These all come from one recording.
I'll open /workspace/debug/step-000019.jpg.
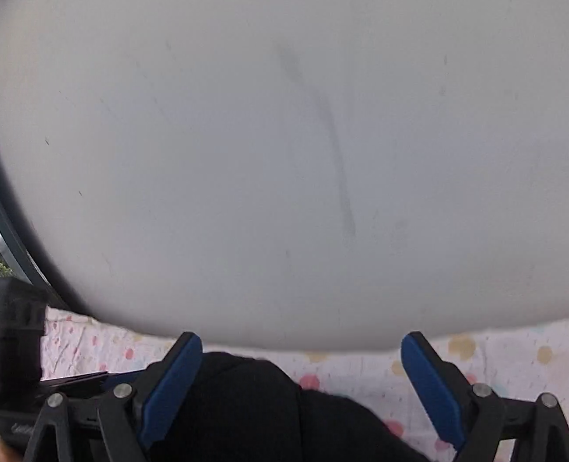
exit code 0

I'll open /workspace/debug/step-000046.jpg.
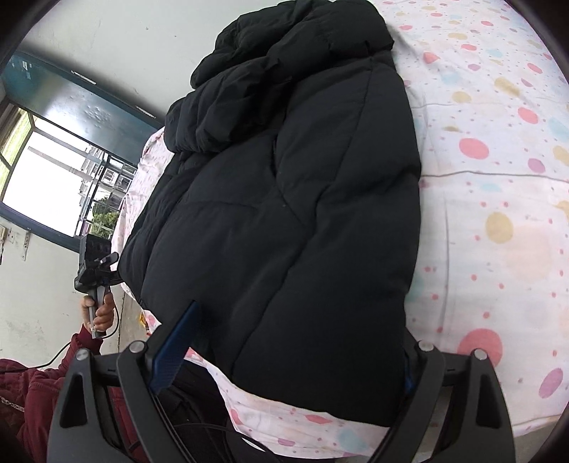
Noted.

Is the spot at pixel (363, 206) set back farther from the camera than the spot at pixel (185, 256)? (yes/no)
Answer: No
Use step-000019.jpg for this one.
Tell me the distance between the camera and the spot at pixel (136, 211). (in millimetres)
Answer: Estimated at 341 millimeters.
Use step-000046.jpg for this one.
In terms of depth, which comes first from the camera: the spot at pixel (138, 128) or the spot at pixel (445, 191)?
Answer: The spot at pixel (445, 191), by the look of it.
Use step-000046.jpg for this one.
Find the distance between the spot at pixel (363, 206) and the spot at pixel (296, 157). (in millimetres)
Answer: 63 millimeters or so.
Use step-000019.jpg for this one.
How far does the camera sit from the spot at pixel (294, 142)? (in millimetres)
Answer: The depth is 228 millimeters.
